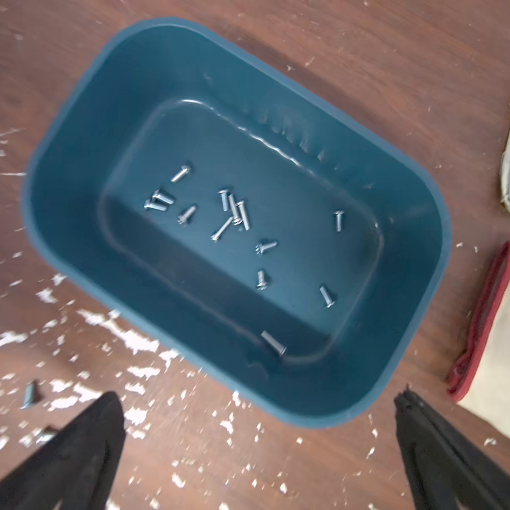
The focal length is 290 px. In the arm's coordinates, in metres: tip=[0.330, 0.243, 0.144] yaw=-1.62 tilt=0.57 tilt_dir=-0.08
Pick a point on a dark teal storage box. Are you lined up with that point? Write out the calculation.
Dark teal storage box: pixel (176, 100)
Where the gripper would land: (253, 336)
Error right in the picture ≈ -0.067 m
Error up in the picture ≈ 0.178 m
Picture right, in the arm's axes = (cos(yaw), sin(yaw)) = (cos(-1.62), sin(-1.62)) = (-0.049, -0.999)
Picture up, in the arm's axes = (-sin(yaw), cos(yaw)) = (0.999, -0.049)
Move = error right × picture right + error up × picture up = -0.067 × (-0.049, -0.999) + 0.178 × (0.999, -0.049) = (0.181, 0.058) m
New position = tip + move = (0.330, 0.243) + (0.181, 0.058) = (0.511, 0.301) m
Distance to move = √(0.181² + 0.058²) = 0.190 m
Lined up (within 0.02 m)? 0.190 ≥ 0.02, so no
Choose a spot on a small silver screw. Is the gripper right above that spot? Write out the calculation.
Small silver screw: pixel (187, 213)
Where the gripper would land: (253, 336)
Error right in the picture ≈ -0.055 m
Error up in the picture ≈ 0.090 m
Picture right, in the arm's axes = (cos(yaw), sin(yaw)) = (cos(-1.62), sin(-1.62)) = (-0.049, -0.999)
Picture up, in the arm's axes = (-sin(yaw), cos(yaw)) = (0.999, -0.049)
Move = error right × picture right + error up × picture up = -0.055 × (-0.049, -0.999) + 0.090 × (0.999, -0.049) = (0.093, 0.051) m
New position = tip + move = (0.330, 0.243) + (0.093, 0.051) = (0.423, 0.294) m
Distance to move = √(0.093² + 0.051²) = 0.106 m
Lined up (within 0.02 m)? 0.106 ≥ 0.02, so no
